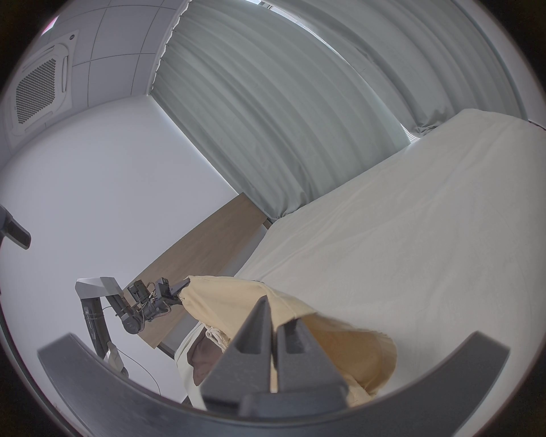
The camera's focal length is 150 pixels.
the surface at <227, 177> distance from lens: 153 centimeters
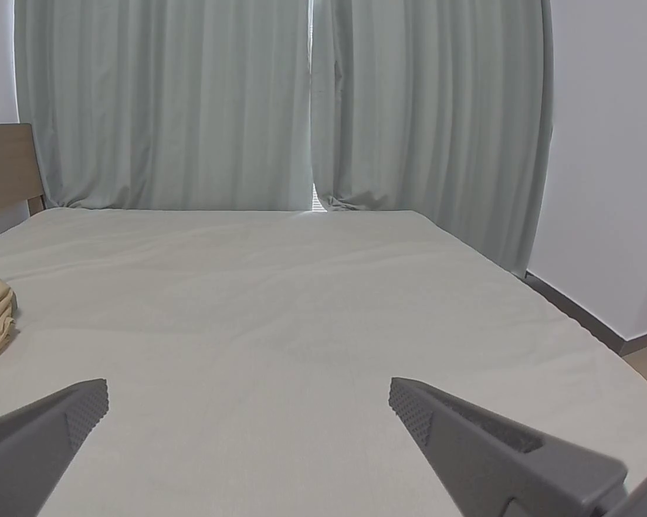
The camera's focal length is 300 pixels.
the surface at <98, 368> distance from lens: 41 centimeters
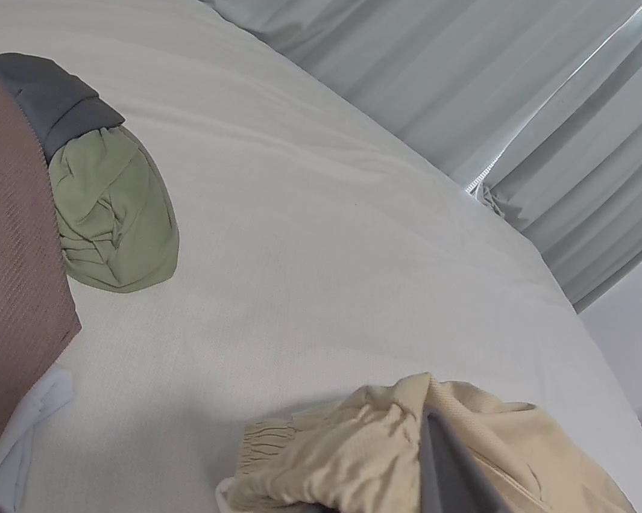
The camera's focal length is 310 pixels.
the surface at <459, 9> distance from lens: 79 centimeters
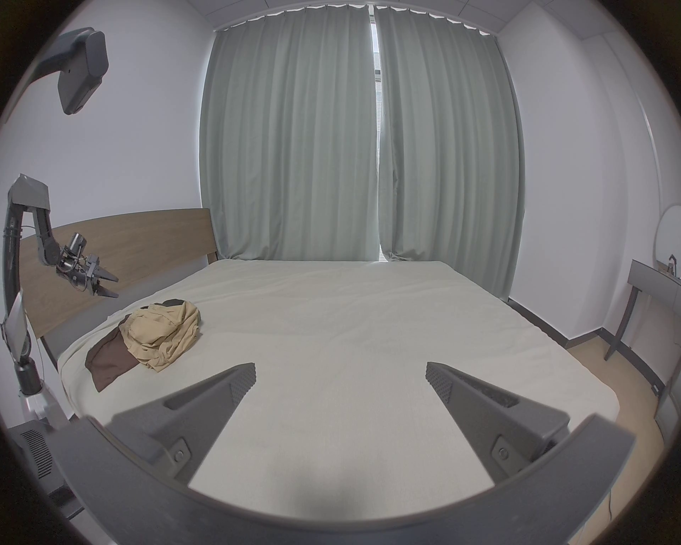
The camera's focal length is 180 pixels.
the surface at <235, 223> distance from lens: 143 centimeters
